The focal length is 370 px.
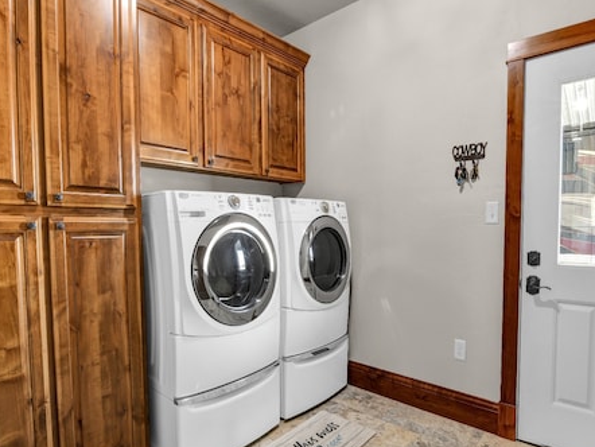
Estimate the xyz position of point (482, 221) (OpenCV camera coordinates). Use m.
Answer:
(1.04, -0.01, 1.97)

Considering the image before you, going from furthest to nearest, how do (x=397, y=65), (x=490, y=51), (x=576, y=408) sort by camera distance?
(x=397, y=65) > (x=490, y=51) > (x=576, y=408)

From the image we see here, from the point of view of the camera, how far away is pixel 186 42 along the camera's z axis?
2274 mm

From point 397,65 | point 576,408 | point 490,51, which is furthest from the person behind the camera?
point 397,65

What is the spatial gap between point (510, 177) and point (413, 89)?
83 centimetres

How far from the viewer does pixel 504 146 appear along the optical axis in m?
1.89

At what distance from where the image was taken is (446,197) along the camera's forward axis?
212cm

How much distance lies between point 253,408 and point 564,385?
5.22 feet

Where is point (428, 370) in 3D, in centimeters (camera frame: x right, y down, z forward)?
(82, 92, 216)

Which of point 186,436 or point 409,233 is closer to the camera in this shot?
point 186,436

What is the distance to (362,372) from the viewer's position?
99.1 inches

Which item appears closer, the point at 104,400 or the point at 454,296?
the point at 104,400

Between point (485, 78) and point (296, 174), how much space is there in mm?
1445

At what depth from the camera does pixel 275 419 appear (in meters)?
2.03

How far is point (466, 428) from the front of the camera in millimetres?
1936

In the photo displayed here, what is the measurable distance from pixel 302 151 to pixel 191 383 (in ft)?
6.12

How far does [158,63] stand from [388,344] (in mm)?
2163

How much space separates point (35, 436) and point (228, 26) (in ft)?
7.62

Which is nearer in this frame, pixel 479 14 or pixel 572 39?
pixel 572 39

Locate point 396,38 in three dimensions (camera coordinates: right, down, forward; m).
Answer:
(0.64, -1.17, 2.37)

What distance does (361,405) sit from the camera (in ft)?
7.47

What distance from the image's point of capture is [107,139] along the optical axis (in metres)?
1.67

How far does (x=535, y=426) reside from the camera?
174 cm
